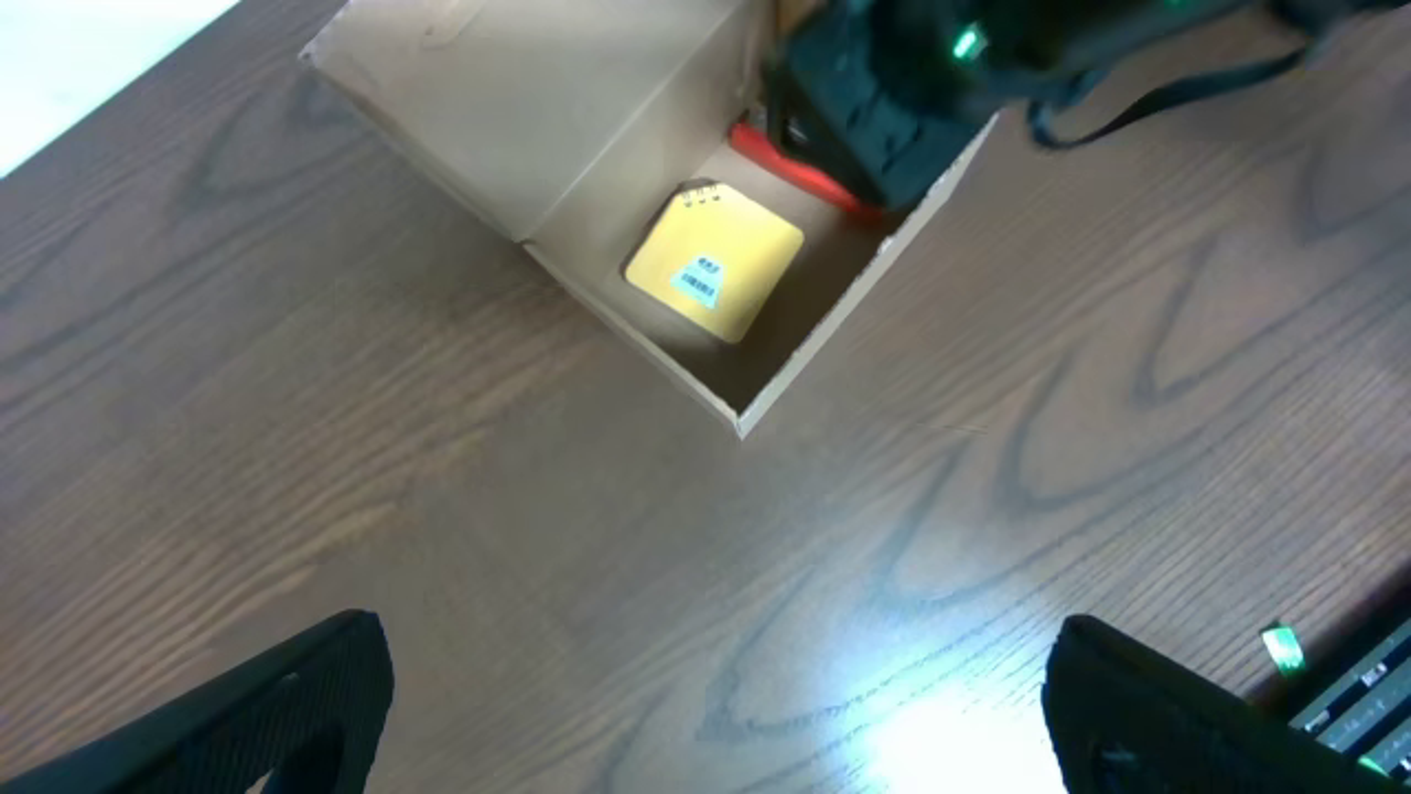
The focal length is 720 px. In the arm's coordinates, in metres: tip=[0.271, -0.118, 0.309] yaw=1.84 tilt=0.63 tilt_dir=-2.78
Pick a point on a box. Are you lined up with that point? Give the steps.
Box: pixel (561, 102)
Going straight down, the gripper lands at: (745, 553)
Gap right in the picture ≈ -0.090 m
Gap up in the picture ≈ 0.223 m
Picture right, in the arm's axes = (cos(yaw), sin(yaw)) = (cos(1.84), sin(1.84)) = (-0.266, 0.964)
Picture up, in the arm's axes = (-sin(yaw), cos(yaw)) = (-0.964, -0.266)
Move = gap right * picture right + gap up * picture up = -0.090 * (-0.266, 0.964) + 0.223 * (-0.964, -0.266) = (-0.191, -0.146) m
Target = tip + move = (0.271, -0.118) + (-0.191, -0.146) = (0.080, -0.264) m
Distance to move = sqrt((-0.191)^2 + (-0.146)^2) = 0.240 m
Lined up (within 0.02 m)? 0.240 >= 0.02, so no
